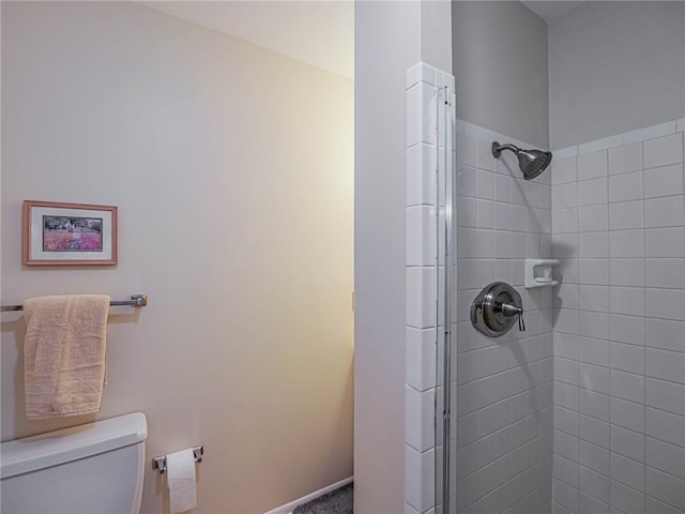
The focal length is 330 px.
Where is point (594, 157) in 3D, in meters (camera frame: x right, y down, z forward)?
(0.90, -0.36, 1.18)

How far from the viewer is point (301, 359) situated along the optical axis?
1604 mm

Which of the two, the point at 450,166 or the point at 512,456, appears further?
the point at 512,456

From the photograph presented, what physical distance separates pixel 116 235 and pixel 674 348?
1885 millimetres

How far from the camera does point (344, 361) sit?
1.75 meters

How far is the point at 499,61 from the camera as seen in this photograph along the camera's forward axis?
3.63 feet

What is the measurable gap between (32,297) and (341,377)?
1.31 meters

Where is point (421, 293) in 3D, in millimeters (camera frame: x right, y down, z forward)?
(170, 80, 712)

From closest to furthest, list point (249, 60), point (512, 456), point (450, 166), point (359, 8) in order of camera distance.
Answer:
point (450, 166), point (359, 8), point (512, 456), point (249, 60)

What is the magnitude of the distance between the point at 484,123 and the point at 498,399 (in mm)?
882

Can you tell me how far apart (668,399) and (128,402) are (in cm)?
181

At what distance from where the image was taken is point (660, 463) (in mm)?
1033

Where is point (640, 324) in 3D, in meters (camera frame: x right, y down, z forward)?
(0.98, 0.22, 1.08)

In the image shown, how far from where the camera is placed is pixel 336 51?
1517 millimetres

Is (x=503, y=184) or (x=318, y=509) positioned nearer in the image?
(x=503, y=184)

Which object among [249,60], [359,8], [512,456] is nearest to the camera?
[359,8]

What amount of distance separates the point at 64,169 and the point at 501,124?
4.87 ft

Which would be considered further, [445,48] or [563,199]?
[563,199]

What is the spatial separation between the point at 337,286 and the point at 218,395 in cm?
74

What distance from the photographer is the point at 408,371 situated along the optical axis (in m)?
0.74

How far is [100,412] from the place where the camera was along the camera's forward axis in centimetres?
116

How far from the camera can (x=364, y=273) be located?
0.89 metres

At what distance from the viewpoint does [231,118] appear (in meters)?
1.43
